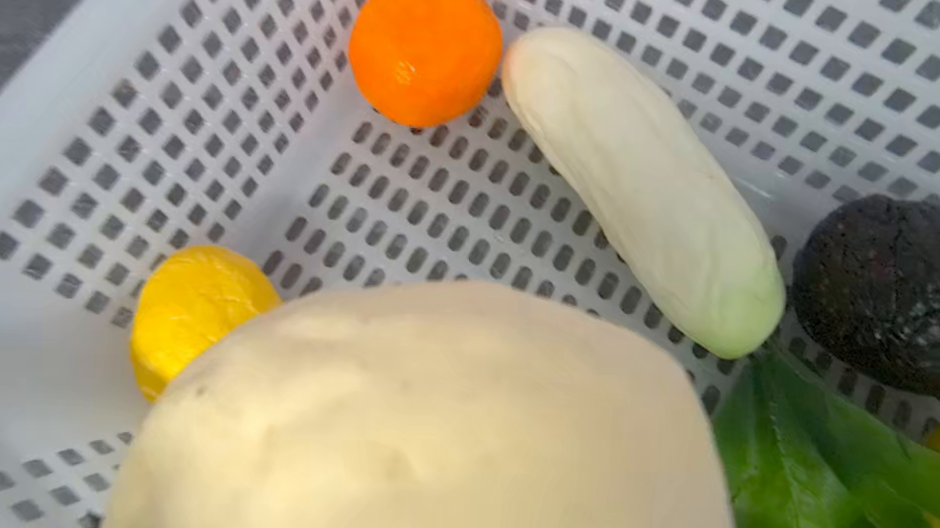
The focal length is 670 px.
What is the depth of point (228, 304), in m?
0.209
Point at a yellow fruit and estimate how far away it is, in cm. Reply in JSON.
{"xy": [206, 291], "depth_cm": 20.9}
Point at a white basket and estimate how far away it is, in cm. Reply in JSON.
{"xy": [858, 65], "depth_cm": 21.2}
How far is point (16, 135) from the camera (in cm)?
17.8
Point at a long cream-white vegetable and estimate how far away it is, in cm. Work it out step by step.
Position in the image: (607, 126)
Edge pixels: (599, 222), (702, 145)
Size in pixels = √((702 - 599)² + (222 - 145)²) = 129 px
Real size ≈ 4.1 cm
Distance from the camera = focal length × real size / size in pixels = 670 × 4.1 / 129 = 21.3 cm
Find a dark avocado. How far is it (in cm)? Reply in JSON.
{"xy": [917, 295], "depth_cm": 19.3}
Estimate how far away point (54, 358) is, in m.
0.205
